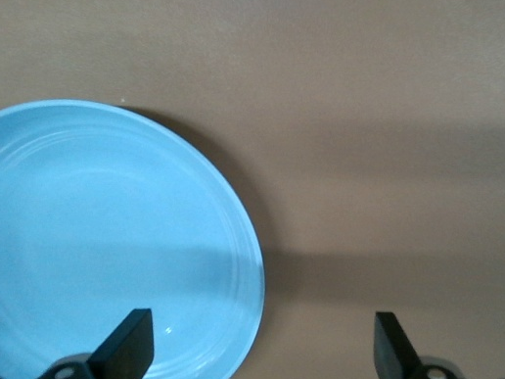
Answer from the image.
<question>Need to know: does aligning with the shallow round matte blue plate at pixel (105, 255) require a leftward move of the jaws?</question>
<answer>Yep.</answer>
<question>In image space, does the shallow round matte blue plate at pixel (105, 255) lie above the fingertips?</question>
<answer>Yep.</answer>
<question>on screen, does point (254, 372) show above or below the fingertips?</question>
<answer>Below.</answer>
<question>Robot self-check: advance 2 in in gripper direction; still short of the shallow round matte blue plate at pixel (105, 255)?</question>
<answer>Yep.</answer>
